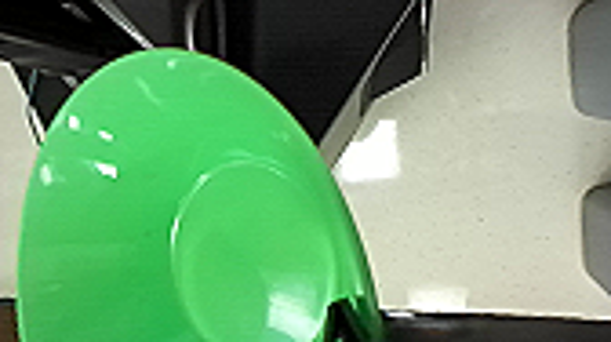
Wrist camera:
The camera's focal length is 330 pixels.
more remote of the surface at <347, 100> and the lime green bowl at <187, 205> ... the surface at <347, 100>
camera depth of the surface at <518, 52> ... 24 in
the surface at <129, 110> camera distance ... 6 in
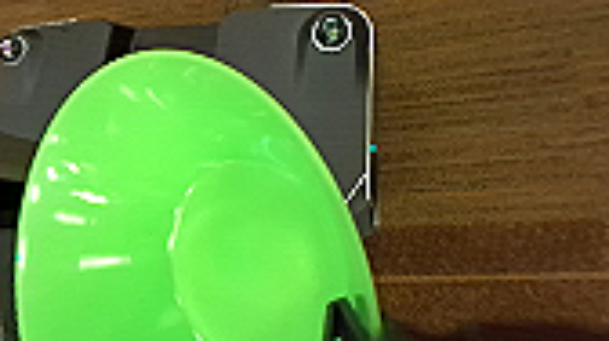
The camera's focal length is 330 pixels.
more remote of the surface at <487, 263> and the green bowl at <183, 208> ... the surface at <487, 263>
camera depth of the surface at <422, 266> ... 27 in
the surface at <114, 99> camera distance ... 6 in
